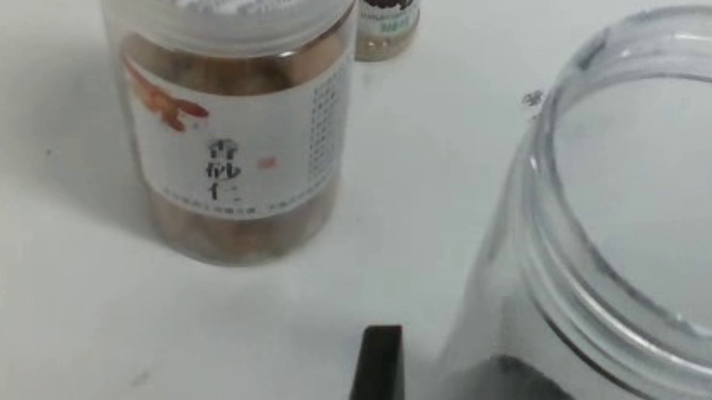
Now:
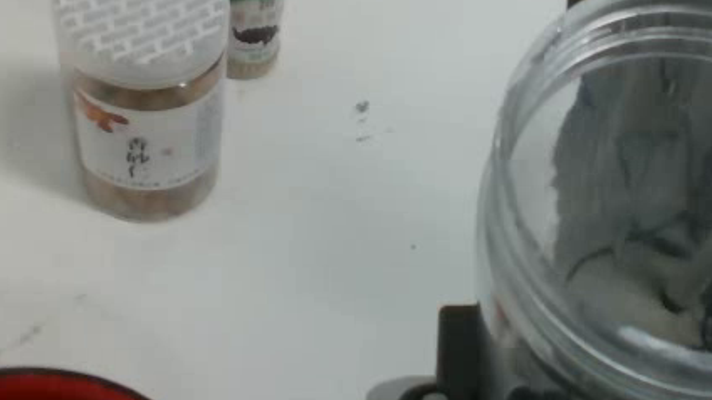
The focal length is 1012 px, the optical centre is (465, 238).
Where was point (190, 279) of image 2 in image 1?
[298, 350]
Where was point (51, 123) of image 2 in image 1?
[106, 123]
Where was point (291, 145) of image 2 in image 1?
[437, 152]
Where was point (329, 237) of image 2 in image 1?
hidden
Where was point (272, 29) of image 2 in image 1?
out of view
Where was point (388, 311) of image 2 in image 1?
hidden
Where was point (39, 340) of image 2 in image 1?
out of view
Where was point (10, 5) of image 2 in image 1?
out of view
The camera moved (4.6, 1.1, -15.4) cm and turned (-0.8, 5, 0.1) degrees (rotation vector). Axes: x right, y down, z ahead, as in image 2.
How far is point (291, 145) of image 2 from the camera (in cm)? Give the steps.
In image 1: (437, 152)
Lens distortion: small
Corrected for the turn = (437, 152) rotated by (0.8, -5, -0.1) degrees = (348, 137)
Disparity in x = 348 - 291 = 57 px
Pixels from centre = 348 - 465 = -117 px
Depth = (focal length * move right - pixels from centre * move ahead) / disparity = (1012 * 4.6 - (-117) * (-15.4)) / 57 = (4655.2 - 1801.8) / 57 = 2853.4 / 57 = 50.1 cm
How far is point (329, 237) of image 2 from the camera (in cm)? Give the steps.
In image 1: hidden, so can't triangulate
Depth by eye ~ 48.8 cm
